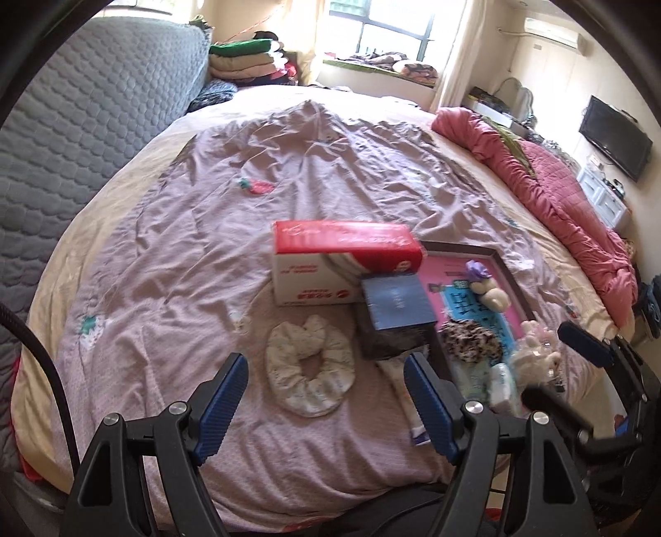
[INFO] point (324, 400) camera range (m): 0.24
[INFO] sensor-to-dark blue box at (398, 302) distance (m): 0.26
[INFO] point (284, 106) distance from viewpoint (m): 0.88
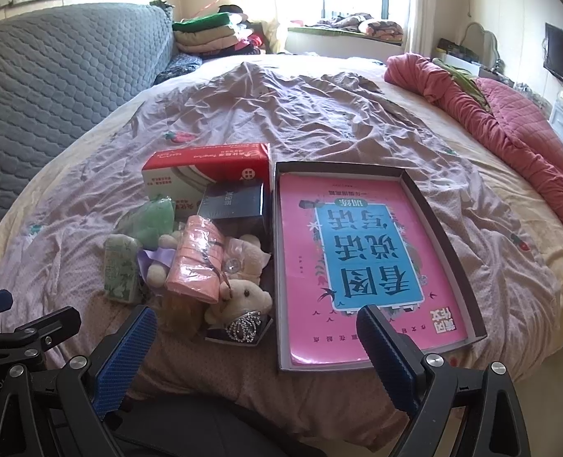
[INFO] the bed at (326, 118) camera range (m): 0.61
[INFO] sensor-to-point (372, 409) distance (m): 0.20
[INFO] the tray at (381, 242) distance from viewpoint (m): 0.31
